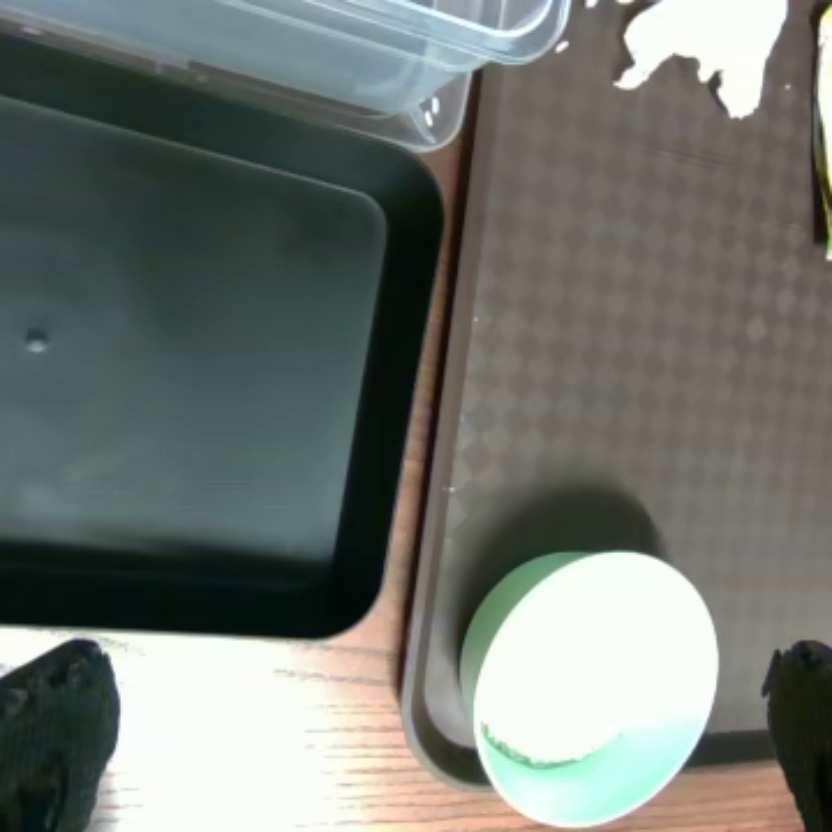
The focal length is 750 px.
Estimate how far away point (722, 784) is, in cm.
40.3
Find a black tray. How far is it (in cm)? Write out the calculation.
Pixel: (68, 276)
Endpoints: (46, 623), (71, 55)
Size in the image = √((71 − 46)² + (623 − 55)²) = 569 px
Physical size ≈ 19.3 cm
Depth = focal length × physical size / size in the image = 750 × 19.3 / 569 = 25.4 cm
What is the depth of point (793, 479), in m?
0.407
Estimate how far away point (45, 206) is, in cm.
27.0
